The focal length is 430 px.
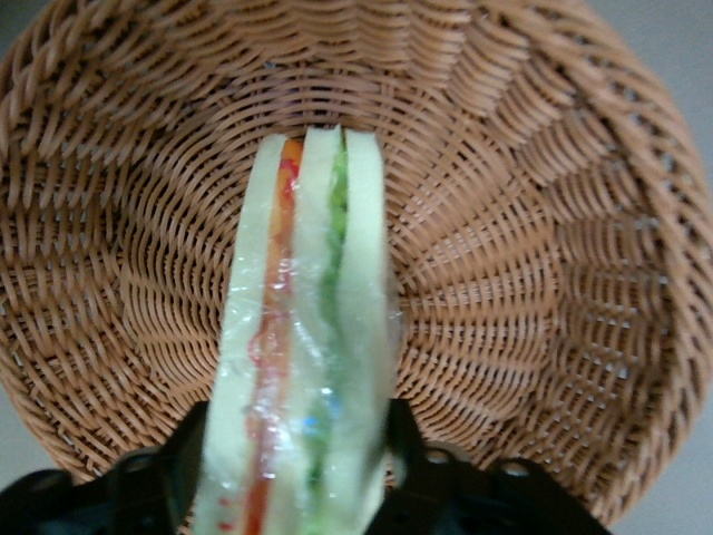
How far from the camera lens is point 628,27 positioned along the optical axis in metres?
0.164

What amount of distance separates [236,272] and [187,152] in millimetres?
82

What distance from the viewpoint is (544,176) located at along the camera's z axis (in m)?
0.175

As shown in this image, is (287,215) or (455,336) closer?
(287,215)

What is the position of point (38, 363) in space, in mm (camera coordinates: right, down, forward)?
(-150, 42, 201)

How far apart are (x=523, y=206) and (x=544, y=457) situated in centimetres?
12.0

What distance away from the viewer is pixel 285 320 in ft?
0.449

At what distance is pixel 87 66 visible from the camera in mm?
152

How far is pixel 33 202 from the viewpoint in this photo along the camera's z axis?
176 mm

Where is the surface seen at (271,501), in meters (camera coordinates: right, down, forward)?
(-0.026, 0.068, 0.128)

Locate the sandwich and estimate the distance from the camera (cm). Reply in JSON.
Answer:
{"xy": [308, 333], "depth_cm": 13.6}

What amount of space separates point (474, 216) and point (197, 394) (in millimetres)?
175

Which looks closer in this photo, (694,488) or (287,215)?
(287,215)

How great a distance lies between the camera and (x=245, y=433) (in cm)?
13.0

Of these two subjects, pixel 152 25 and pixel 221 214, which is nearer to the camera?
pixel 152 25

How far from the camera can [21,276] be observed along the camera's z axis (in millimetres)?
186

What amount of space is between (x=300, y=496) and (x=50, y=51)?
164mm

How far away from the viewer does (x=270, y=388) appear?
133 millimetres
